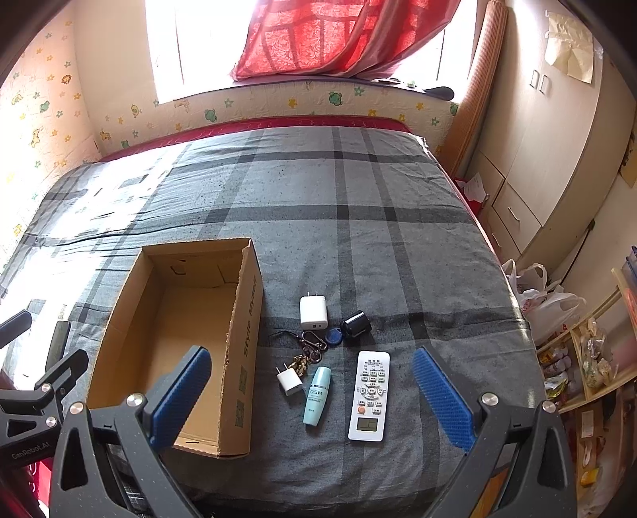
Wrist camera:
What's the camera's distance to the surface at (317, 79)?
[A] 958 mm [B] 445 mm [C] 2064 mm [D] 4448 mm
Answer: A
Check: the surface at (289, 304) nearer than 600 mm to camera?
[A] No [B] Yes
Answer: B
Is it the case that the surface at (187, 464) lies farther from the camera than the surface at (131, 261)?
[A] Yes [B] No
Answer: B
